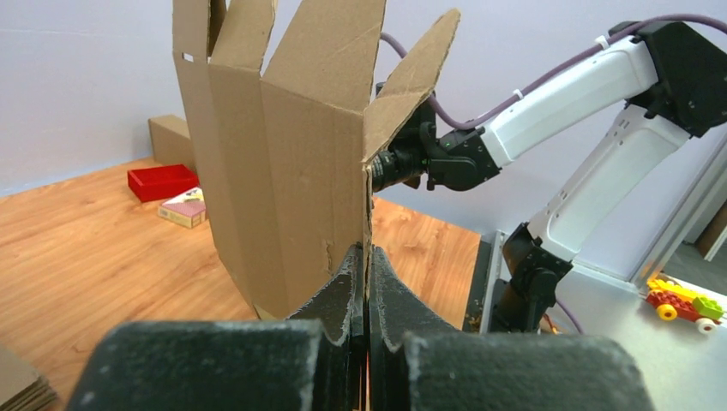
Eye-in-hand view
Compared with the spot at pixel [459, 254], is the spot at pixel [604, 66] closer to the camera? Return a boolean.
true

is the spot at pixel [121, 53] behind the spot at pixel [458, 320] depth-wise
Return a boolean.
true

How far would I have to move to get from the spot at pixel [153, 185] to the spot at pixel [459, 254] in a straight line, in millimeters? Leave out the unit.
563

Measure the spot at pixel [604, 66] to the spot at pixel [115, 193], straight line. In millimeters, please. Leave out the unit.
736

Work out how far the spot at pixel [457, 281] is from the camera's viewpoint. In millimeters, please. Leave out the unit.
632

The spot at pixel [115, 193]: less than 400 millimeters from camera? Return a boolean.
false

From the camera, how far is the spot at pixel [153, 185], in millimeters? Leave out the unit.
630

